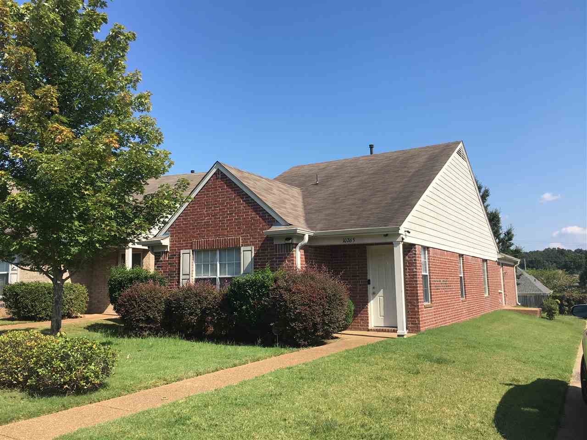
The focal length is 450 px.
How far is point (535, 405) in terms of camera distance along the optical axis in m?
6.26

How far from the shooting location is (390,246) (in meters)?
13.6

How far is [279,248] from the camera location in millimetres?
13016

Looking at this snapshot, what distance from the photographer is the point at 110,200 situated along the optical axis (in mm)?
9547

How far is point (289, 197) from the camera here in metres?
16.2

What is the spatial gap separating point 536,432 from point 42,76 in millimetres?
11694

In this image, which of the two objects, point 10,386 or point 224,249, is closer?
point 10,386

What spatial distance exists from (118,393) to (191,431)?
7.79 ft

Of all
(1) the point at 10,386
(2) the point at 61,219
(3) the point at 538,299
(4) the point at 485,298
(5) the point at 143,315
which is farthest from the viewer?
(3) the point at 538,299

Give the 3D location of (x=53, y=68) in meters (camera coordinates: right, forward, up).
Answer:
(-5.57, 10.51, 3.52)

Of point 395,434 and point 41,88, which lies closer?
point 395,434

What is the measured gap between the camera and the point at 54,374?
6473 millimetres

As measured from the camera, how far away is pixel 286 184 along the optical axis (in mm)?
19484

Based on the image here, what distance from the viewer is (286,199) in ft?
51.6

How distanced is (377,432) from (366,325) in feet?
28.8

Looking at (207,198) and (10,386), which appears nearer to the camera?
(10,386)

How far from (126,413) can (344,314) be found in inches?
268

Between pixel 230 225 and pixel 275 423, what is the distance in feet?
30.1

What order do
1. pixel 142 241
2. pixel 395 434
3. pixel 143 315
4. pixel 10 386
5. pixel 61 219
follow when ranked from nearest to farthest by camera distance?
pixel 395 434
pixel 10 386
pixel 61 219
pixel 143 315
pixel 142 241

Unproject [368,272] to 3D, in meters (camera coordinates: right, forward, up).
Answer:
(2.27, 13.76, -1.61)

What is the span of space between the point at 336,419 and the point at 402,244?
25.8 ft

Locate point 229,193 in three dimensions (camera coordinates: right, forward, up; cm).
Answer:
(-199, 1409, 84)

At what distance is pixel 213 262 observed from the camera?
14234 mm
